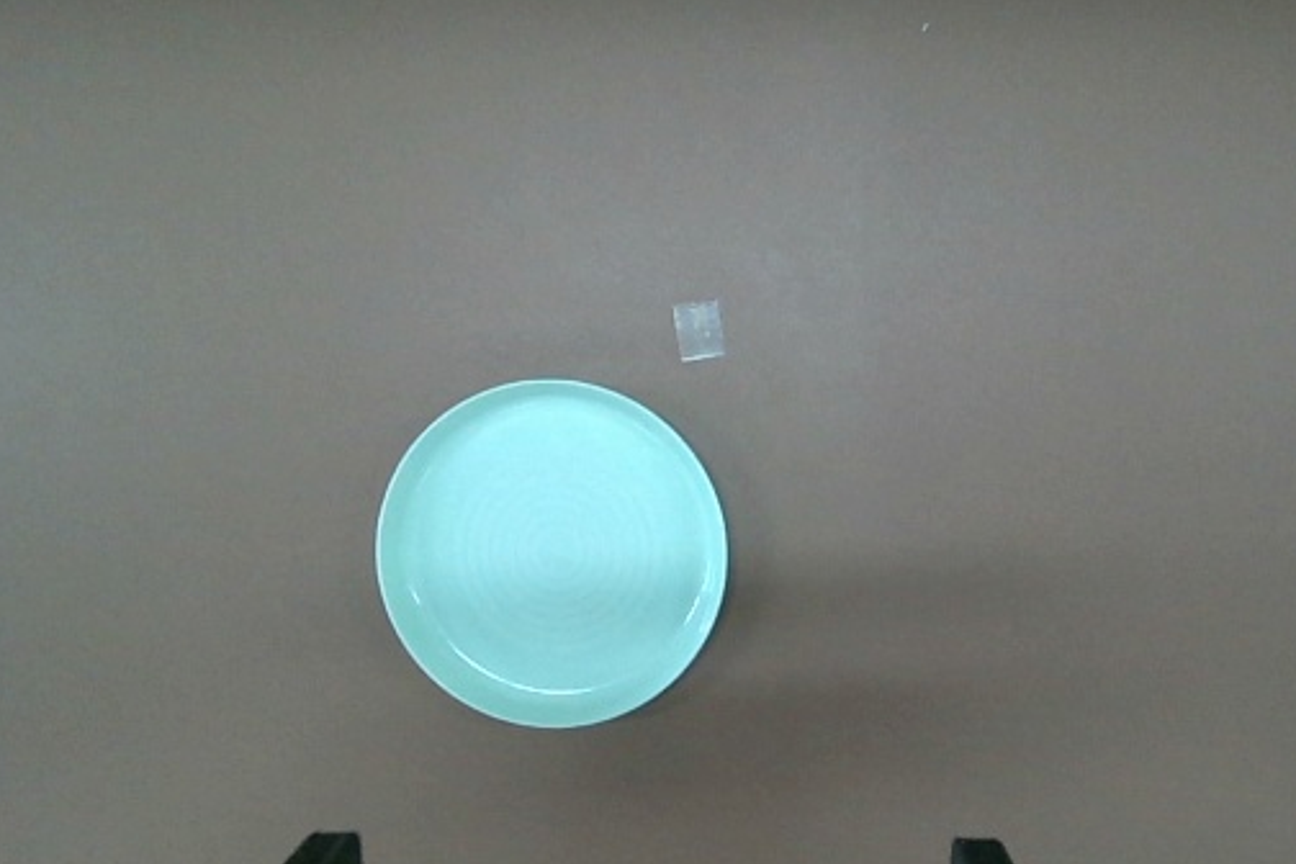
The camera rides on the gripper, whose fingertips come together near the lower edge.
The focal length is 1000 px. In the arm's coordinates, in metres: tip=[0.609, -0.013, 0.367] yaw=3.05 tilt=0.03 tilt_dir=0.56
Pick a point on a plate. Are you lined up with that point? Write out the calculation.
Plate: pixel (551, 525)
Spot straight below the gripper: (720, 530)
Error right in the picture ~ -0.090 m
Error up in the picture ~ 0.003 m
Picture right, in the arm's axes = (cos(yaw), sin(yaw)) = (cos(3.05), sin(3.05)) = (-0.996, 0.091)
Picture up, in the arm's axes = (-sin(yaw), cos(yaw)) = (-0.091, -0.996)
Move = error right * picture right + error up * picture up = -0.090 * (-0.996, 0.091) + 0.003 * (-0.091, -0.996) = (0.089, -0.011) m
Target = tip + move = (0.609, -0.013) + (0.089, -0.011) = (0.698, -0.024) m
Length of the move = sqrt(0.089**2 + (-0.011)**2) = 0.090 m
Lined up (within 0.02 m)? 0.090 >= 0.02, so no
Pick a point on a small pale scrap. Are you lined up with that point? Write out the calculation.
Small pale scrap: pixel (700, 338)
Spot straight below the gripper: (720, 530)
Error right in the picture ~ -0.008 m
Error up in the picture ~ 0.101 m
Picture right, in the arm's axes = (cos(yaw), sin(yaw)) = (cos(3.05), sin(3.05)) = (-0.996, 0.091)
Picture up, in the arm's axes = (-sin(yaw), cos(yaw)) = (-0.091, -0.996)
Move = error right * picture right + error up * picture up = -0.008 * (-0.996, 0.091) + 0.101 * (-0.091, -0.996) = (-0.001, -0.101) m
Target = tip + move = (0.609, -0.013) + (-0.001, -0.101) = (0.608, -0.114) m
Length of the move = sqrt((-0.001)**2 + (-0.101)**2) = 0.101 m
Lined up (within 0.02 m)? 0.101 >= 0.02, so no
